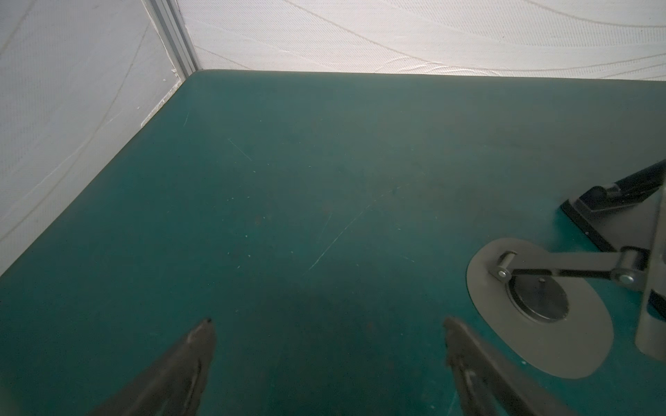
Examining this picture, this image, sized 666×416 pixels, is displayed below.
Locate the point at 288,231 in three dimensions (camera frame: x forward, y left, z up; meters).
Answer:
(0.198, 0.035, -0.023)

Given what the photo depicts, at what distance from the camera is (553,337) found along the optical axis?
0.144 meters

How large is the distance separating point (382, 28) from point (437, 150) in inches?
7.57

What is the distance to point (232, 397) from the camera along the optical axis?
0.133 meters

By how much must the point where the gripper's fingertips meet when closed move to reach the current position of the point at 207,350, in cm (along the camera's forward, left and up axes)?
(-0.3, 4.7, -0.3)

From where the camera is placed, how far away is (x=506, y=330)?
0.484ft

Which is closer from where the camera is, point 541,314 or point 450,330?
point 450,330

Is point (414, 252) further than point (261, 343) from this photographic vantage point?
Yes

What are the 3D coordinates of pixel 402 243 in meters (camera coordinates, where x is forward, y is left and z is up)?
(0.188, -0.059, -0.031)

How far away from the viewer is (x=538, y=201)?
209mm

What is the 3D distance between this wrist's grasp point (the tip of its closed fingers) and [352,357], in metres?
0.063

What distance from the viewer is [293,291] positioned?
0.167m

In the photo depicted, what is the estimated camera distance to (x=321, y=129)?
0.284 metres

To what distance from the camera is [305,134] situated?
0.278 metres

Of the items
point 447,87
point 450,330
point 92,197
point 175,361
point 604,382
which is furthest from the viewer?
point 447,87

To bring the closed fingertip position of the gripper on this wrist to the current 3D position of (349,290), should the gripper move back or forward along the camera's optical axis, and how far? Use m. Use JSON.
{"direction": "forward", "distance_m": 0.073}

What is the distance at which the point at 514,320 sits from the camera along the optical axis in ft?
0.495

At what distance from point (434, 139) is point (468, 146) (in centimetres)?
3.6

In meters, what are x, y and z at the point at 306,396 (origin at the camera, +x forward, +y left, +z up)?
(0.132, 0.013, -0.103)

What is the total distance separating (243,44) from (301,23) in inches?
3.84

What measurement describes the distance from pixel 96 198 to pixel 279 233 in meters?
0.191

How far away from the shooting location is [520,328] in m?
0.148

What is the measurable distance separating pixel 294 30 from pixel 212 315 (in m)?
0.352

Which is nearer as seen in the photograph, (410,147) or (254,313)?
(254,313)

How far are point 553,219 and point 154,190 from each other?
0.367m

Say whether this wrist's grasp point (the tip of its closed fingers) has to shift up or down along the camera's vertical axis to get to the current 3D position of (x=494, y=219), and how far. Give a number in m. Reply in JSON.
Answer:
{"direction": "up", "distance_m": 0.037}

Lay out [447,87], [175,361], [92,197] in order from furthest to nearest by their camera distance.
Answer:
1. [447,87]
2. [92,197]
3. [175,361]
